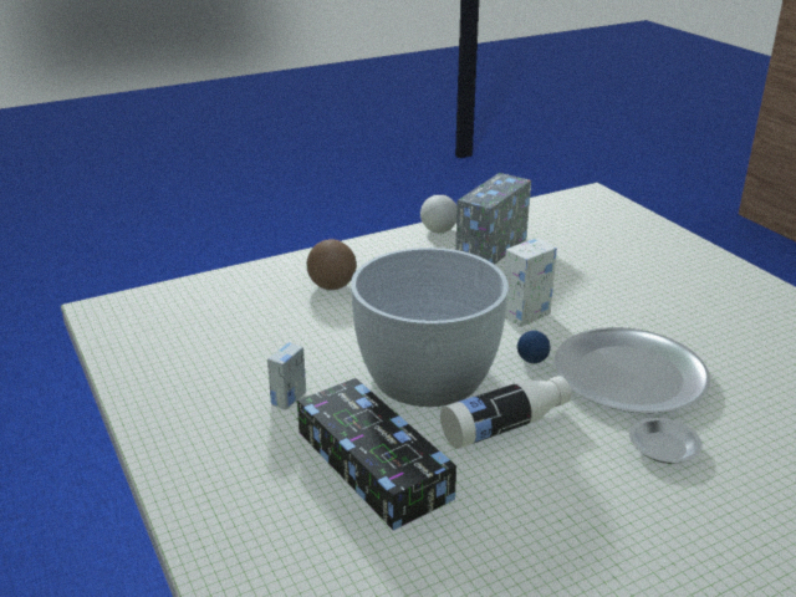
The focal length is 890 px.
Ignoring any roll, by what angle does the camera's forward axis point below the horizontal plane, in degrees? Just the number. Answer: 30
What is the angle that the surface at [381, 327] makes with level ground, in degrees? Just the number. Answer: 89
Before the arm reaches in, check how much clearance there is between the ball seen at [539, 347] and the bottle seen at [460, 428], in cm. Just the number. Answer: 5.6
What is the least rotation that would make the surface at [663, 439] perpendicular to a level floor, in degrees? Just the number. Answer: 89
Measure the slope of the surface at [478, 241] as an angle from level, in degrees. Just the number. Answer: 90
